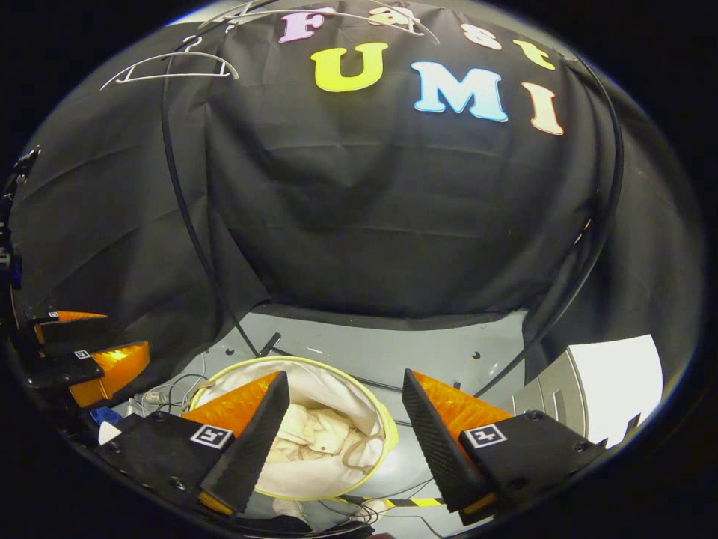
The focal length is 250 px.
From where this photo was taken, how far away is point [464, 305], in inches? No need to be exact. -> The depth is 41 inches.
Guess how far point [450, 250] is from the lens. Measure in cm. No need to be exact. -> 86 centimetres.
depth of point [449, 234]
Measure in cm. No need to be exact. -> I'd say 81 centimetres.
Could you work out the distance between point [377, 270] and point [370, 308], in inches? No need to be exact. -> ~10 inches
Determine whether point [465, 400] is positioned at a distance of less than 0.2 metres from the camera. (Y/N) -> Y
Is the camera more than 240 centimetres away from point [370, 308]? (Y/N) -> N
